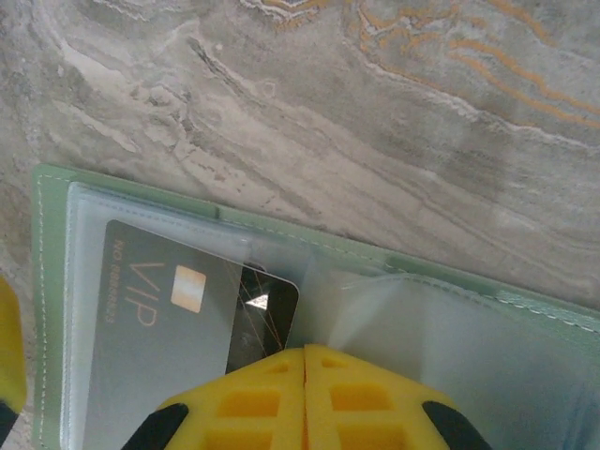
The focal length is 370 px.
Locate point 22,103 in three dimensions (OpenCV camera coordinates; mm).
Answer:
(-88, -38, 114)

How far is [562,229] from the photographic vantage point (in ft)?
0.24

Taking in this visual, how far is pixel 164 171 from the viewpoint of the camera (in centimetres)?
10.2

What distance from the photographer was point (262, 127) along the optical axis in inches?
3.57

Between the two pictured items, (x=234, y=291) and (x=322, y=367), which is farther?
(x=234, y=291)

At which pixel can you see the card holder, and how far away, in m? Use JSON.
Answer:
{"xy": [52, 282], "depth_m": 0.122}

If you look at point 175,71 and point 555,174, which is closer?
point 555,174

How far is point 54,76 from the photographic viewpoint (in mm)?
108

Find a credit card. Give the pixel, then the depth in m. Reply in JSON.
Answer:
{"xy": [169, 300], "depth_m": 0.107}

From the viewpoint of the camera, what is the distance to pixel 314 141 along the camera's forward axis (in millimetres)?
87

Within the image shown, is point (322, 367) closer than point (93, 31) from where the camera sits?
Yes

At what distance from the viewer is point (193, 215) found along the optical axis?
0.329ft

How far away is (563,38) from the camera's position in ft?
0.23

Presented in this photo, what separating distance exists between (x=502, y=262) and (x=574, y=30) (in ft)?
0.15

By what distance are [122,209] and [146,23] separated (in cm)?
5.1

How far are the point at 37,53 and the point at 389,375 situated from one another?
0.13 meters

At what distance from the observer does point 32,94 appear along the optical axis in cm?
11.2

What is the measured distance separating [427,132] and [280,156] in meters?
0.04

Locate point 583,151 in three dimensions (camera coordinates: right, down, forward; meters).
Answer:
(0.055, -0.014, 0.071)
